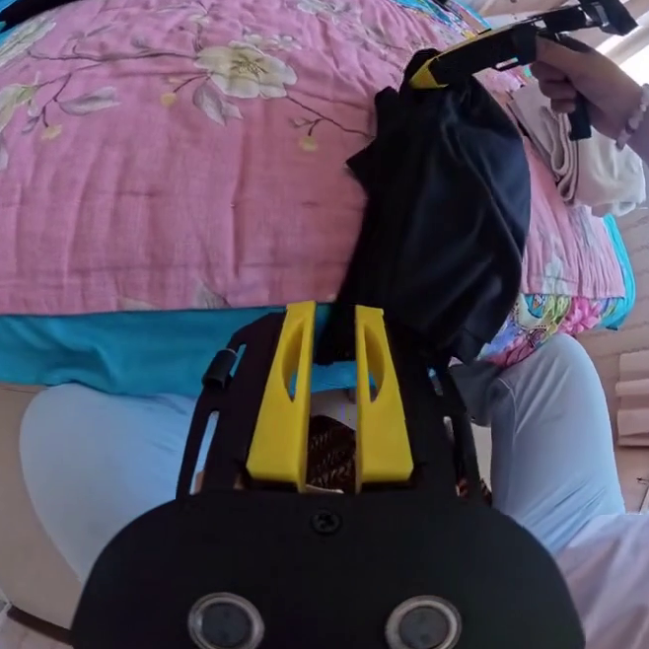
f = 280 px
Which is more close to camera, pixel [197, 334] or pixel [507, 335]? Answer: pixel [197, 334]
Could you estimate how far pixel [116, 167] is from the camera? Report lengths in millimetres. Answer: 144
Give an estimate of the distance between pixel [356, 535] and pixel [116, 167]. Report lengths in millimetres. Answer: 236
In this picture, how far from the camera is pixel [356, 535]? Report lengths in millimetres. Answer: 46
Estimate the distance that separates pixel [247, 382] and pixel [197, 334]. Report lengths in millimetres. Answer: 108
